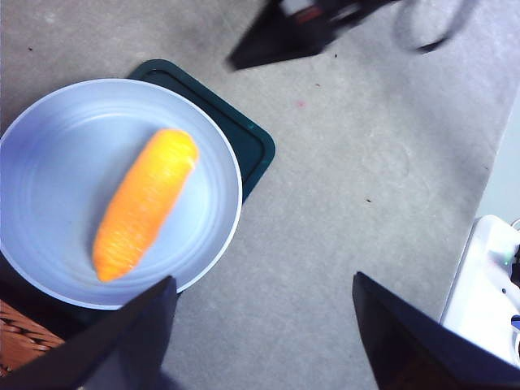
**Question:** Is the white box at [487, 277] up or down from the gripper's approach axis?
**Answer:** Go down.

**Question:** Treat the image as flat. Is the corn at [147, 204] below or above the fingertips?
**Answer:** In the image, the corn at [147, 204] is above the fingertips.

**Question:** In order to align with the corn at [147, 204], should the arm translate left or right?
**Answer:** Looks like left.

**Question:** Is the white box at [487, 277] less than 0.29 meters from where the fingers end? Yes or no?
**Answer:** no

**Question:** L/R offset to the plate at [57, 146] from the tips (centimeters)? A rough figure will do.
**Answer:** About 19 centimeters to the left.

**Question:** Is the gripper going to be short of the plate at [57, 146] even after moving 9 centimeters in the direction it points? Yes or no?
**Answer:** yes

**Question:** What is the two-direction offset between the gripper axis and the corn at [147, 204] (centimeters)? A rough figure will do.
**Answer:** Go 10 centimeters to the left and 4 centimeters down.

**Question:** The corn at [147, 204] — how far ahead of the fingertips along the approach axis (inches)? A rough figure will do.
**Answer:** 7 inches.

